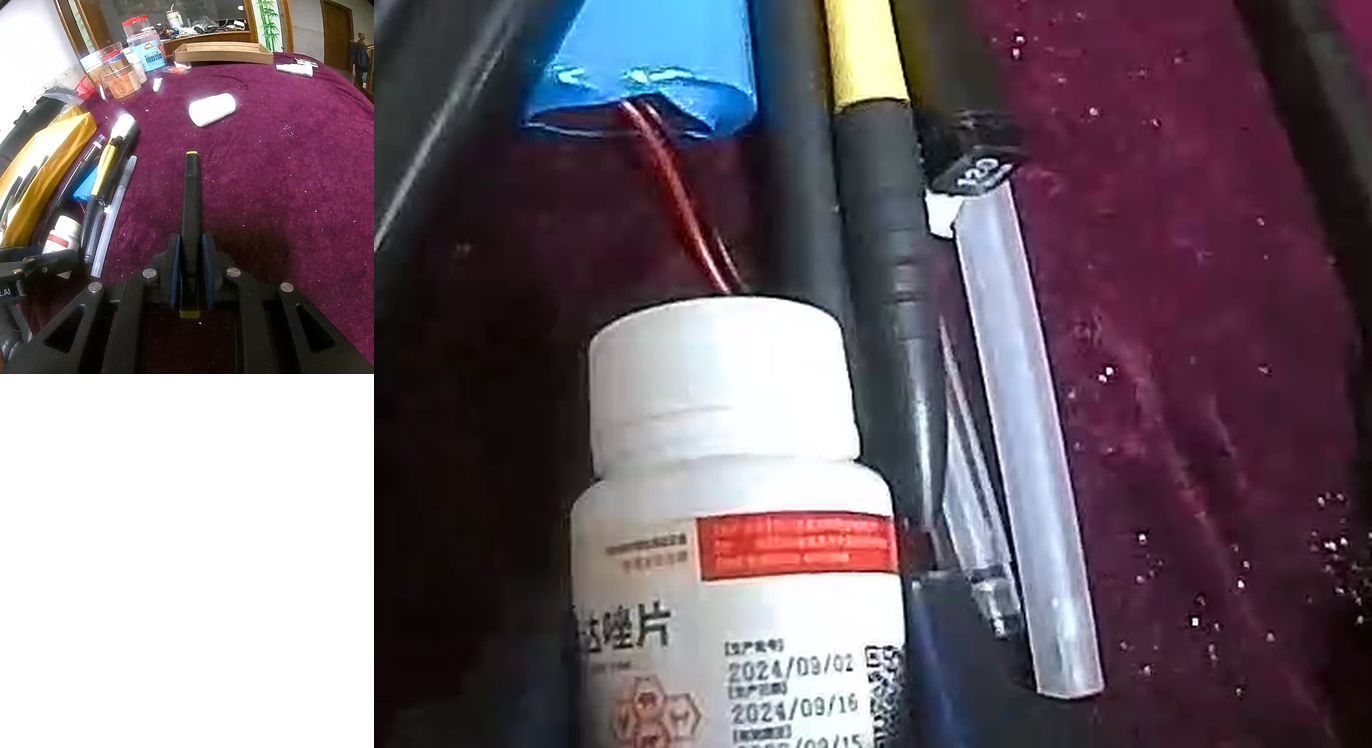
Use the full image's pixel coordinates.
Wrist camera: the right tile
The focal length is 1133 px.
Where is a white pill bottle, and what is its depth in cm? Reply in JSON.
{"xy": [739, 597], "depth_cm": 10.0}
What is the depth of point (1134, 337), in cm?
16.0
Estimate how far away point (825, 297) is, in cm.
13.4
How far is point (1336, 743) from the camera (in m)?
0.144
